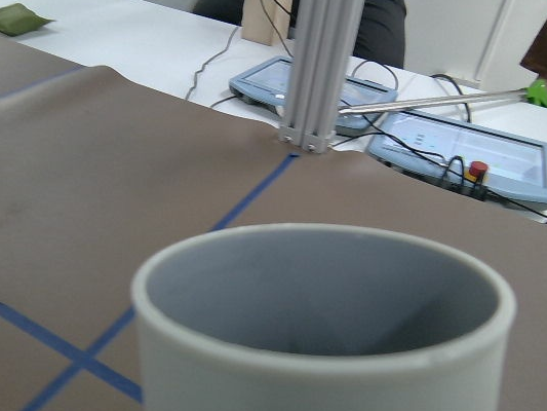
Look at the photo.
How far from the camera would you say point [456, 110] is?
About 1009 millimetres from the camera.

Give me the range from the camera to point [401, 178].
That's 587 millimetres.

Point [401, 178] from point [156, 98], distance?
About 365 millimetres apart.

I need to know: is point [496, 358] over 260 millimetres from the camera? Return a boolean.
False

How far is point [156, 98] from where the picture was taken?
Estimated at 691 millimetres.

